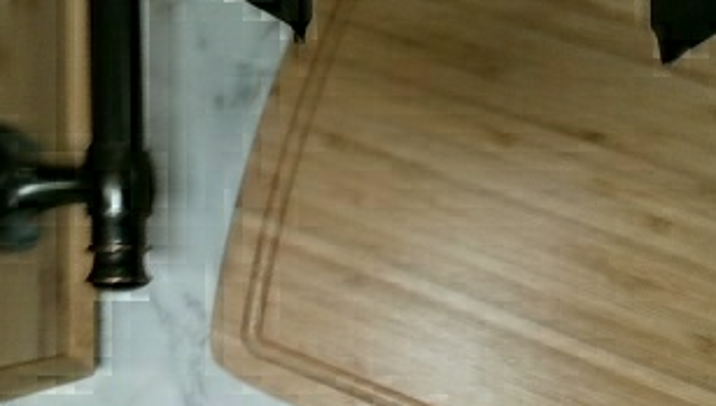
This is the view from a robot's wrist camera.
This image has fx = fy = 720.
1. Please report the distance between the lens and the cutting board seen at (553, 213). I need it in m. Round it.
0.34 m
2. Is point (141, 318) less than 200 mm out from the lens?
No
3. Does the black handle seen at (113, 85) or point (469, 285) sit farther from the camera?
Point (469, 285)
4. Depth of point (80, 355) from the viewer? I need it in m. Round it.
0.34 m
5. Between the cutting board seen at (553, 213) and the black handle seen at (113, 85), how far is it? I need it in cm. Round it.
20 cm
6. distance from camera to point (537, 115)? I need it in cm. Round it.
34 cm
